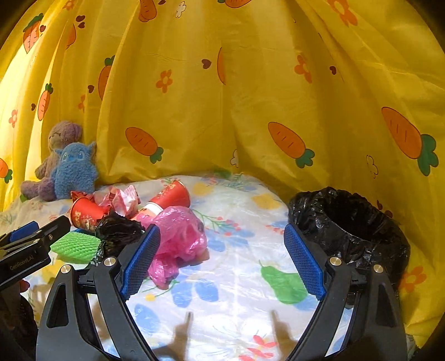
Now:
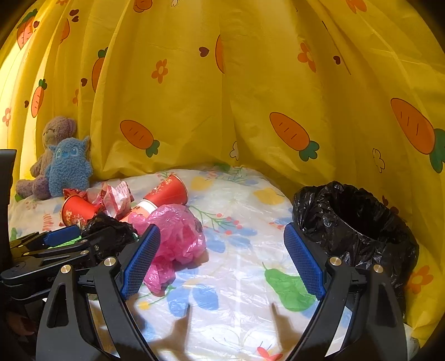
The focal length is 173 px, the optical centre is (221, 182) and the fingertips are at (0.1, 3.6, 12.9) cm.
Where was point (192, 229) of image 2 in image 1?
[195, 229]
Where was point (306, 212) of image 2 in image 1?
[300, 215]
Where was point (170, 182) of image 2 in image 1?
[174, 186]
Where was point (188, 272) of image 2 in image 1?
[191, 268]
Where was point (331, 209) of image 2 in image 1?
[323, 212]
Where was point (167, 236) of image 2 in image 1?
[172, 235]
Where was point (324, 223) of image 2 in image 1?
[317, 225]
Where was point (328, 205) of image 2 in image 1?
[321, 208]
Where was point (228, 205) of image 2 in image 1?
[228, 209]
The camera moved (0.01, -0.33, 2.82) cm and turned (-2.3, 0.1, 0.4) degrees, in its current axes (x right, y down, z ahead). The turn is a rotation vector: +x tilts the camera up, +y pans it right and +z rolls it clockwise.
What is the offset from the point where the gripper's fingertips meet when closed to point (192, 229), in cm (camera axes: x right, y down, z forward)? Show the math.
Same point in image 1: (195, 229)
Lens distortion: small
With the camera's turn undone = (195, 229) rotated by (2.3, -0.1, -0.4) degrees = (195, 222)
Shift in y = 222 - 229 = -7 px, too small to triangulate
Depth: about 21.8 cm
Right of the camera: about -3.7 cm
Down from the camera: about 6.2 cm
Offset = (right, down, depth) - fingertips = (-3.7, 6.2, 21.8) - (0.1, 3.6, 12.9) = (-3.8, 2.6, 8.9) cm
Between the fingers? no
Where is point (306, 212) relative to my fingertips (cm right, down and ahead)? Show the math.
Same point in image 1: (300, 215)
Lens distortion: too large to triangulate
Depth: about 30.8 cm
Right of the camera: about 16.9 cm
Down from the camera: about 6.0 cm
Offset = (right, down, depth) - fingertips = (16.9, 6.0, 30.8) - (0.1, 3.6, 12.9) = (16.8, 2.4, 17.9) cm
Between the fingers? no
